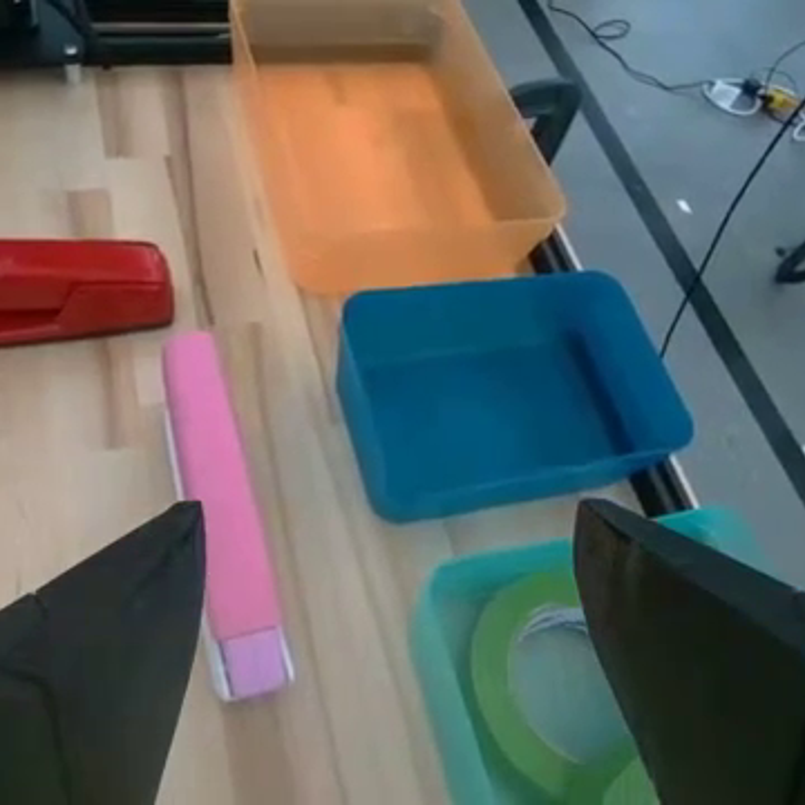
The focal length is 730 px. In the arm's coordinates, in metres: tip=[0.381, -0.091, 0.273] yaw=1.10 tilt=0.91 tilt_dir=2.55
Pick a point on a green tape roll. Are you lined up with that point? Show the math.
Green tape roll: pixel (560, 658)
Where the gripper would land, going straight down: (257, 747)
Gap right in the image ≈ 0.162 m
Gap up in the image ≈ 0.047 m
Image right, in the arm's axes = (cos(yaw), sin(yaw)) = (cos(1.10), sin(1.10)) = (0.454, 0.891)
Image up, in the arm's axes = (-sin(yaw), cos(yaw)) = (-0.891, 0.454)
Move = gap right × image right + gap up × image up = 0.162 × (0.454, 0.891) + 0.047 × (-0.891, 0.454) = (0.032, 0.166) m
Goal = tip + move = (0.381, -0.091) + (0.032, 0.166) = (0.413, 0.075) m
Distance to move = √(0.032² + 0.166²) = 0.169 m
Lined up (within 0.02 m)? 0.169 ≥ 0.02, so no
